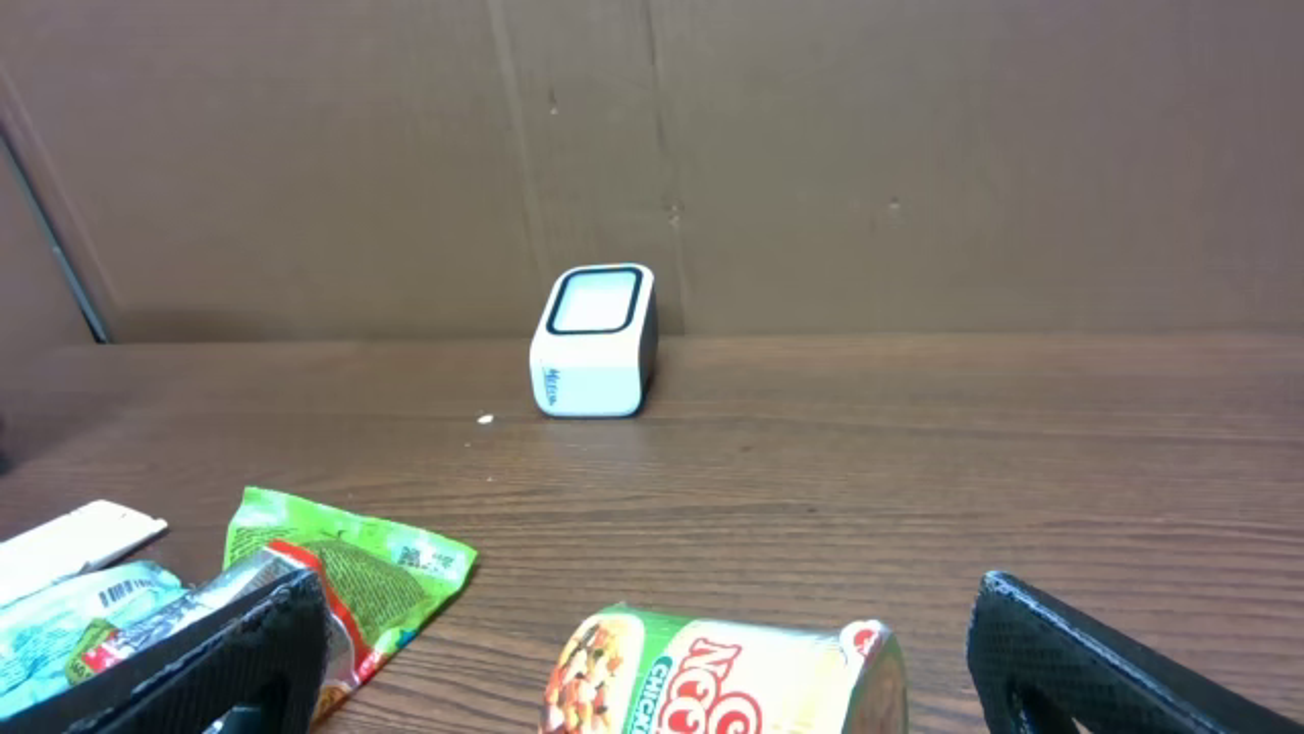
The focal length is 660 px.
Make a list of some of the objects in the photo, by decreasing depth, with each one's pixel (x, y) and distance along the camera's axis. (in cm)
1. white cube device: [593, 345]; 50.8 cm
2. white plastic object: [98, 533]; 44.1 cm
3. green snack bag: [384, 580]; 34.4 cm
4. light blue plastic packet: [41, 631]; 33.4 cm
5. cylindrical food can: [626, 669]; 22.1 cm

